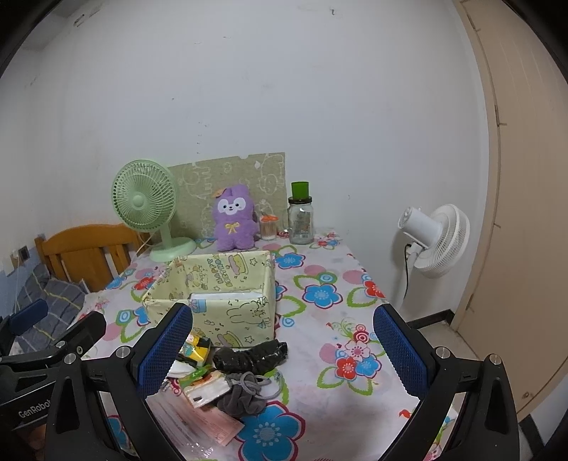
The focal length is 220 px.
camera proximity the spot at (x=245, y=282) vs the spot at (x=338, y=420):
The spot at (x=338, y=420).
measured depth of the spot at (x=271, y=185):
73.8 cm.
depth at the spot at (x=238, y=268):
41.3 cm.
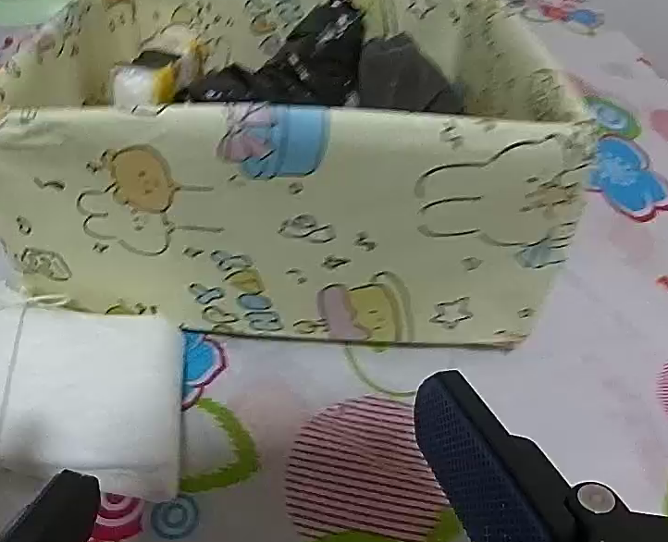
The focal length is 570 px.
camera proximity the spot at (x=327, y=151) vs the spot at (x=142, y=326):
The spot at (x=327, y=151).
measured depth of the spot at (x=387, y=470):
18.2 cm.
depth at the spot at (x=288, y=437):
18.8 cm.
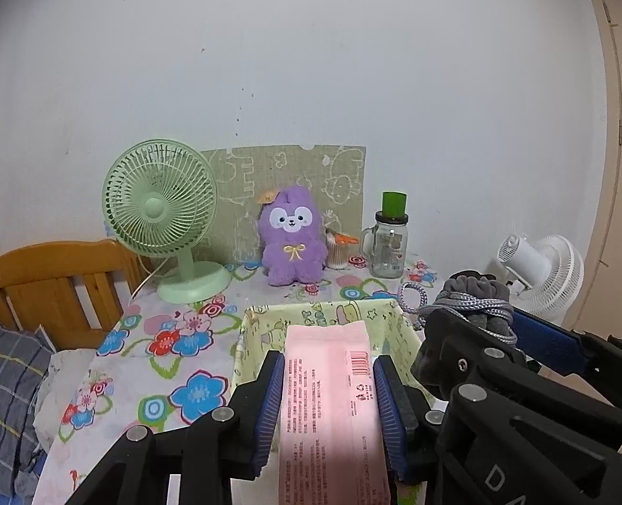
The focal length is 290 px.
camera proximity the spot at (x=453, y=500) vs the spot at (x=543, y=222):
The spot at (x=453, y=500).
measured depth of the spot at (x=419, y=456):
5.7 cm.
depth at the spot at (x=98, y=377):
33.8 cm.
